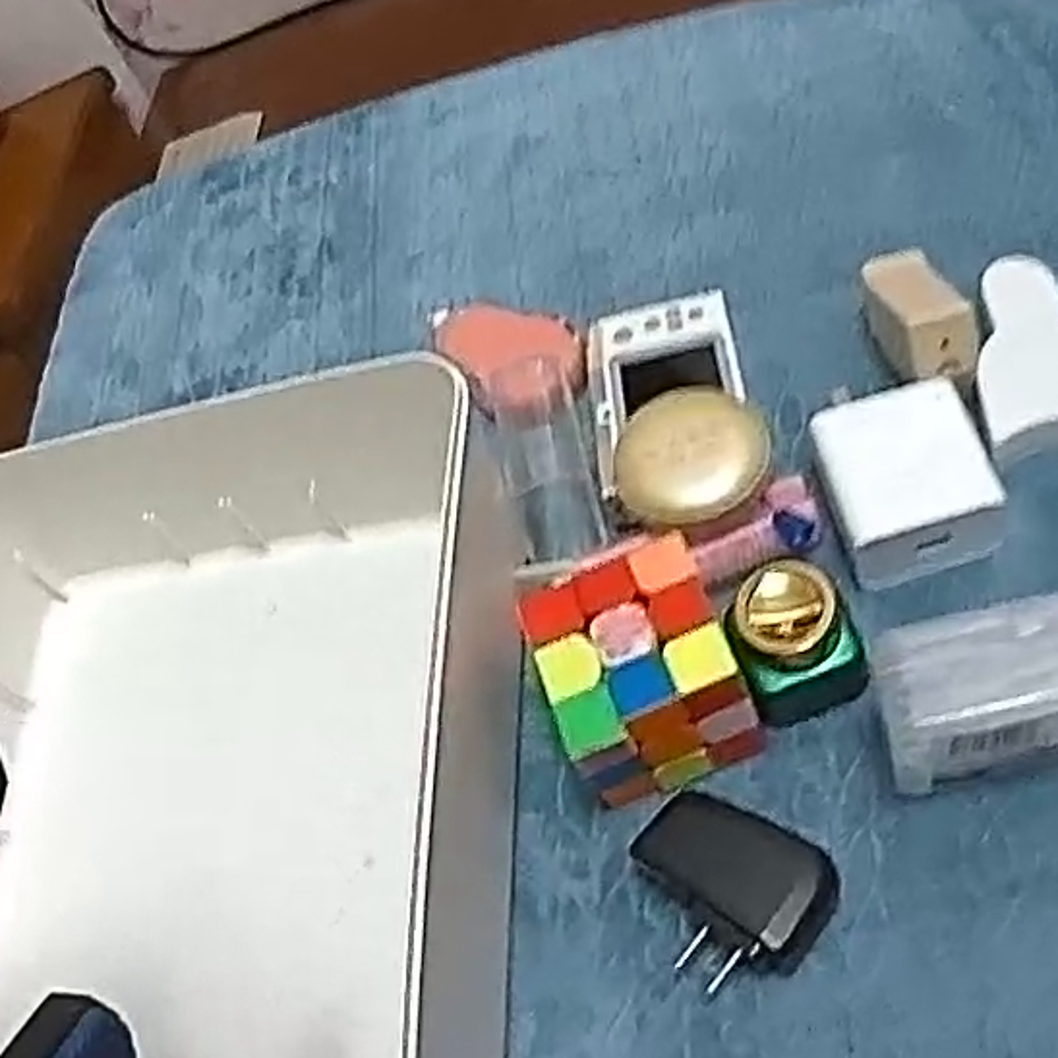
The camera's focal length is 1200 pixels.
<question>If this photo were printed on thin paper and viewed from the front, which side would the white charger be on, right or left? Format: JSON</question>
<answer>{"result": "right"}</answer>
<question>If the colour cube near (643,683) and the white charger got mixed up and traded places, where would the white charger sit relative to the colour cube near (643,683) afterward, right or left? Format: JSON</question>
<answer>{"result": "left"}</answer>
